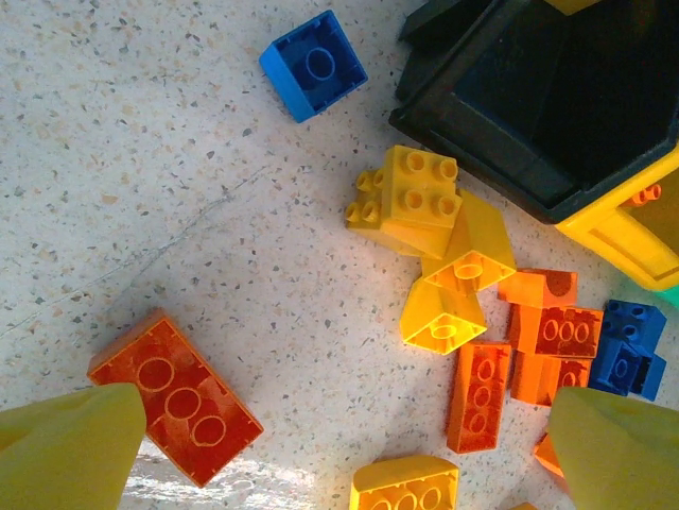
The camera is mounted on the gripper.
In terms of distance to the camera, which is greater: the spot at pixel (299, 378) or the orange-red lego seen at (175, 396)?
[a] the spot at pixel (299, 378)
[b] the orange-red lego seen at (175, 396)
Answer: [a]
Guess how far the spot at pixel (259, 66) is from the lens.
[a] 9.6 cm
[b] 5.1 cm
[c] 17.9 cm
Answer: [c]
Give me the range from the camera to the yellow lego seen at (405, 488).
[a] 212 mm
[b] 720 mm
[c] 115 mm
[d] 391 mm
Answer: [a]
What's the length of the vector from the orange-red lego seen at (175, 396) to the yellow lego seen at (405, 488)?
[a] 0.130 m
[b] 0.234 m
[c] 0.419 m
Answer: [a]
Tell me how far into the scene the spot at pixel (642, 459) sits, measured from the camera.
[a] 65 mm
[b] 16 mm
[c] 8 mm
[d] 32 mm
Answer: [a]
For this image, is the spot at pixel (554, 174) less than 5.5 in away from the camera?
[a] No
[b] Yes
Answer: [a]
